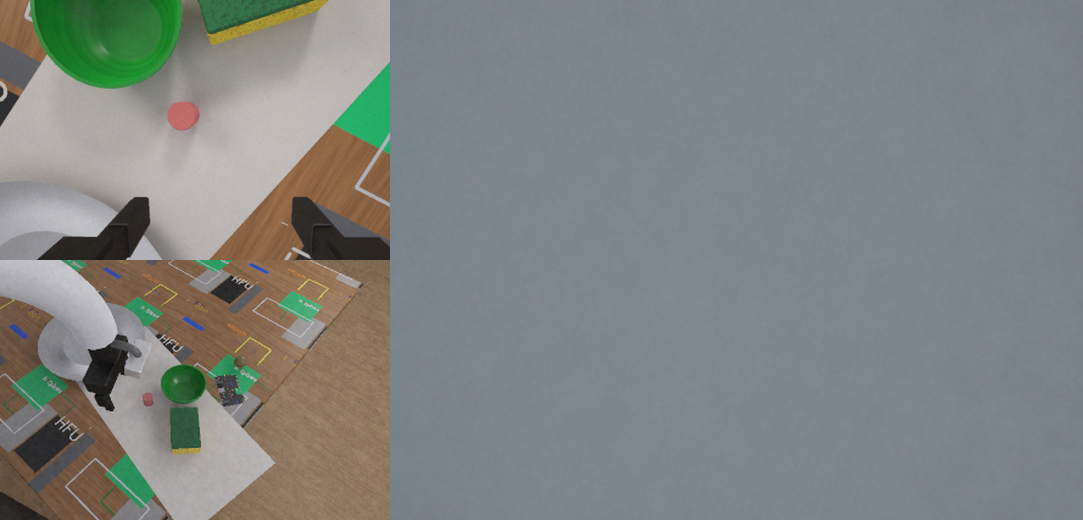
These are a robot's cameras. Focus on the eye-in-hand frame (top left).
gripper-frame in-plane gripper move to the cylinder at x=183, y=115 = 3 cm left, 5 cm up.
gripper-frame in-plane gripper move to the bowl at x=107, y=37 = 10 cm left, 11 cm up.
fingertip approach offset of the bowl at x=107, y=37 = 8 cm.
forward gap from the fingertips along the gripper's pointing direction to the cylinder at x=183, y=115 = 6 cm.
